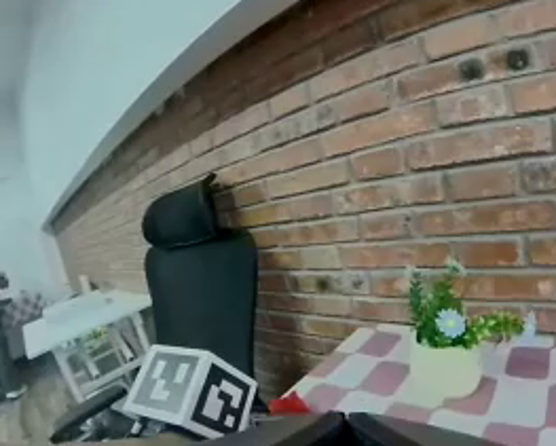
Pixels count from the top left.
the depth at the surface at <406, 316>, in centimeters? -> Somewhere near 57.8 centimeters.
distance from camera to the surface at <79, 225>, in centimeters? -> Approximately 237.5 centimeters.
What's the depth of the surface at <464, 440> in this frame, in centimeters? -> Its depth is about 6.9 centimeters.
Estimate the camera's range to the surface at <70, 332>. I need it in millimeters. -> Roughly 1208 millimeters.
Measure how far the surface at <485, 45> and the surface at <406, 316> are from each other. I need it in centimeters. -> Close to 50.3 centimeters.
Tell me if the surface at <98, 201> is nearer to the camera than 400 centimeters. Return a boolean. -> True
